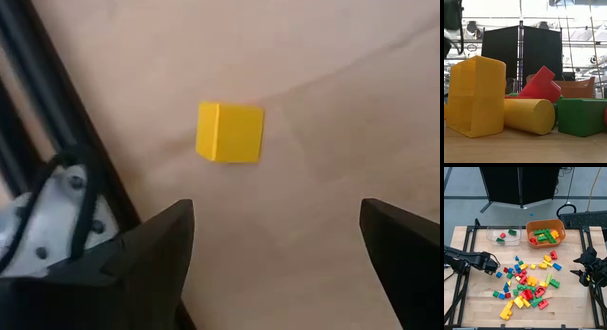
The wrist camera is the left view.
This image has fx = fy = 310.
Does the lone yellow cube near column 230, row 132 have a width larger than 10 cm?
No.
